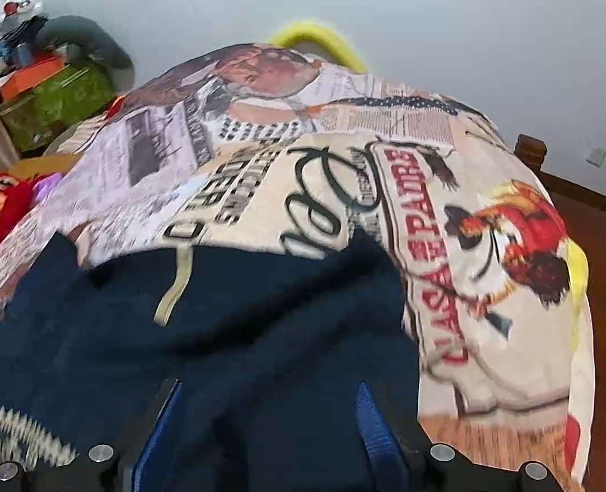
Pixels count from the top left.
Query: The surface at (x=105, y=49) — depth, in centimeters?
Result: I'd say 120.3 cm.
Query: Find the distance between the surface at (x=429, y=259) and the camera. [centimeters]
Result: I'd estimate 30.6 cm.
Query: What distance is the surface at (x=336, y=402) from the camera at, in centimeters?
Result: I'd say 18.1 cm.
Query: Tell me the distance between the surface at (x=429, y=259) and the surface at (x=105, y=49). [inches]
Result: Straight line: 64.5 in.
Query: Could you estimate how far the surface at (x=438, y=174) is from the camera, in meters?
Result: It's 0.367 m away.
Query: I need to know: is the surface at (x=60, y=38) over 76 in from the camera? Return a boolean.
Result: false
